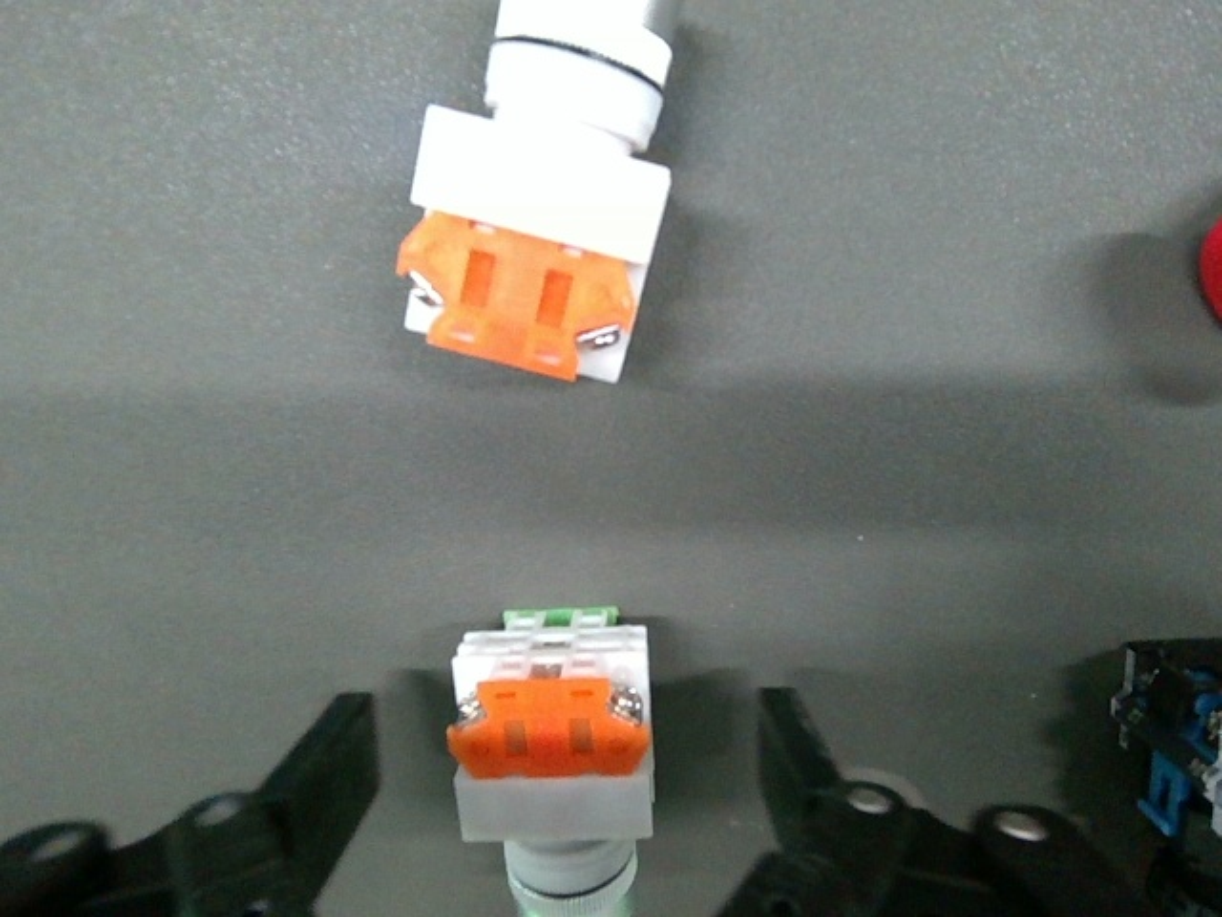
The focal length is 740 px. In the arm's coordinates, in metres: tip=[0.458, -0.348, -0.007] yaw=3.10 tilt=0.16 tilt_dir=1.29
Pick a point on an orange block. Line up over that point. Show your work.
Orange block: at (554, 755)
Where the gripper would land: (570, 746)
Error right in the picture ≈ 0.000 m
Error up in the picture ≈ 0.015 m
Picture right, in the arm's axes = (cos(yaw), sin(yaw)) = (cos(3.10), sin(3.10)) = (-0.999, 0.042)
Picture up, in the arm's axes = (-sin(yaw), cos(yaw)) = (-0.042, -0.999)
Move = error right × picture right + error up × picture up = 0.000 × (-0.999, 0.042) + 0.015 × (-0.042, -0.999) = (-0.001, -0.015) m
Goal = tip + move = (0.458, -0.348) + (-0.001, -0.015) = (0.457, -0.363) m
Distance to move = √((-0.001)² + (-0.015)²) = 0.015 m
Already lined up (within 0.02 m)? 0.015 < 0.02, so yes
